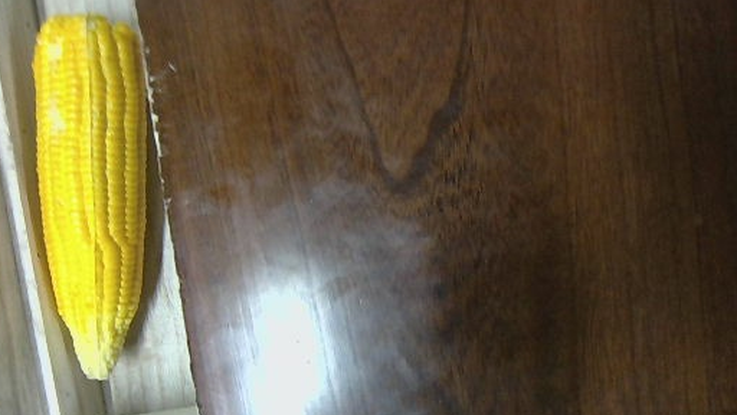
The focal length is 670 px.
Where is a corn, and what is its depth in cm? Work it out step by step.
Position in the image: (88, 59)
Edges: (86, 16), (101, 377)
Apparent size = √((101 - 86)² + (377 - 16)²) = 361 px
Real size ≈ 18.5 cm
Distance from the camera = focal length · real size / apparent size = 670 · 18.5 / 361 = 34.3 cm
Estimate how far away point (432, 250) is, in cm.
27.9
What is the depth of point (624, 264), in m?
0.276
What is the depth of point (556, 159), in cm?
27.6
